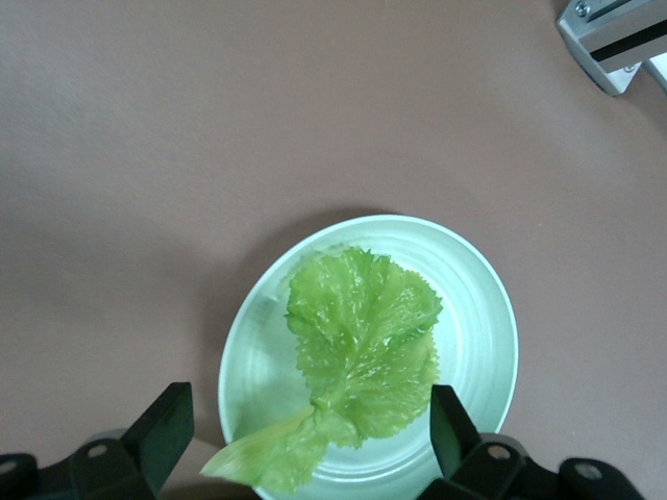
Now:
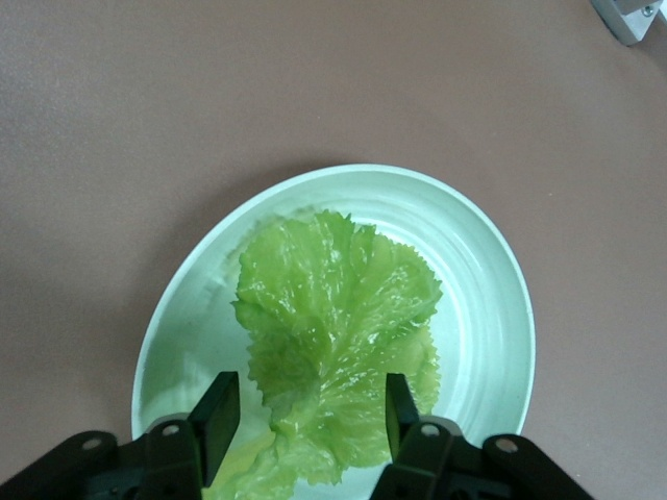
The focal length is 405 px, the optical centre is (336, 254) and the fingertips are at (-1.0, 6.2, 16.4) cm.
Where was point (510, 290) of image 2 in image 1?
[498, 305]
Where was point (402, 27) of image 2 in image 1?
[413, 100]
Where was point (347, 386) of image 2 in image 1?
[367, 377]
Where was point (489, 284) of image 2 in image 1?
[481, 301]
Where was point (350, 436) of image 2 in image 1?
[368, 414]
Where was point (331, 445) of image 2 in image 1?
[354, 419]
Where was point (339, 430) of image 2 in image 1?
[360, 409]
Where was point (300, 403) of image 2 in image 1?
[331, 387]
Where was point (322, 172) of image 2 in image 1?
[348, 222]
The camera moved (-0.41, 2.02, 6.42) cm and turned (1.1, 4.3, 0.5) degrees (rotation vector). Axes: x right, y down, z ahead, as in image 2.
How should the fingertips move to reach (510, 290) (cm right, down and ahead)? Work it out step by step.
Same point in image 1: (498, 305)
Lens distortion: small
Corrected for the turn = (498, 305) rotated by (-1.1, -4.3, -0.5) degrees = (465, 310)
Shift in x = 465 - 510 = -45 px
Pixels from centre = 465 - 336 = 129 px
Depth = (focal length × move right - pixels from centre × move ahead) / shift = (405 × (-0.41) - 129 × 6.42) / (-45) = (-166.05 - 828.18) / (-45) = -994.23 / (-45) = 22.1 cm
Right of the camera = (x - centre x) × depth / focal length = (510 - 336) × 22.1 / 405 = 9.5 cm
Down from the camera = (y - centre y) × depth / focal length = (290 - 254) × 22.1 / 405 = 2.0 cm
Offset = (right, down, depth) - fingertips = (9.5, 2.0, 22.1) - (-1.0, 6.2, 16.4) = (10.5, -4.2, 5.7) cm
Would closing now pinch that exact spot? no
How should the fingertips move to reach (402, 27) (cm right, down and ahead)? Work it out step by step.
Same point in image 1: (413, 100)
Lens distortion: small
Corrected for the turn = (413, 100) rotated by (-1.1, -4.3, -0.5) degrees = (380, 110)
Shift in y = 110 - 27 = 83 px
Pixels from centre = 110 - 254 = -144 px
Depth = (focal length × move down - pixels from centre × move ahead) / shift = (405 × 2.02 - (-144) × 6.42) / 83 = (818.1 - (-924.48)) / 83 = 1742.58 / 83 = 21.0 cm
Right of the camera ≈ 3.5 cm
Down from the camera ≈ -11.9 cm
Offset = (right, down, depth) - fingertips = (3.5, -11.9, 21.0) - (-1.0, 6.2, 16.4) = (4.5, -18.1, 4.6) cm
Would closing now pinch that exact spot? no
